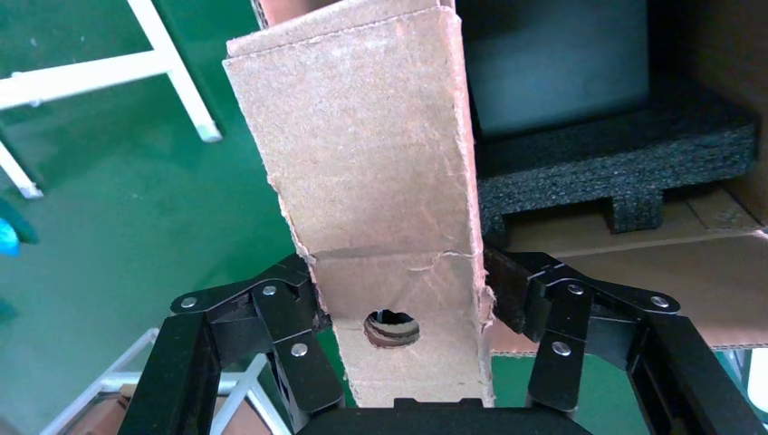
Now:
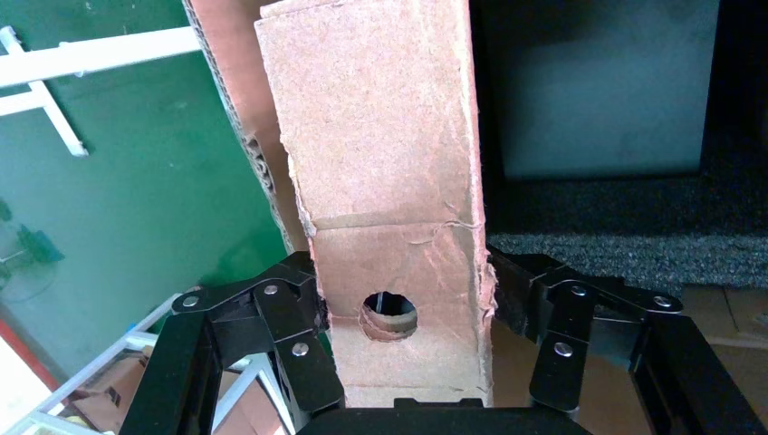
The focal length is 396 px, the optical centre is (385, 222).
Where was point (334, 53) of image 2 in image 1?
moved
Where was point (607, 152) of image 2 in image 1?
[573, 98]
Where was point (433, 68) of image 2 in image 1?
moved
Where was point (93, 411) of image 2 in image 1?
out of view
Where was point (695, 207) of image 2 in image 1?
[657, 127]
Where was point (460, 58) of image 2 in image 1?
moved
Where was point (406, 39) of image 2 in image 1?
moved
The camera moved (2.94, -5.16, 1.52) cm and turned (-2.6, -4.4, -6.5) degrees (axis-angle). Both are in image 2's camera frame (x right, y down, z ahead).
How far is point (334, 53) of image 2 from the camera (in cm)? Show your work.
Match in image 1: it moved, so can't triangulate
Depth ≈ 10.5 cm
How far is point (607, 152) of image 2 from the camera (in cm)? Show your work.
Match in image 1: (573, 98)
Lens distortion: small
Without the rotation = (573, 98) rotated by (2.6, 4.4, 6.5) degrees = (630, 98)
Disparity in y = 98 - 152 = -54 px
Pixels from centre = 98 - 222 = -124 px
Depth = (focal length × move down - pixels from centre × move ahead) / disparity = (396 × (-5.16) - (-124) × 1.52) / (-54) = (-2043.36 - (-188.48)) / (-54) = -1854.88 / (-54) = 34.3 cm
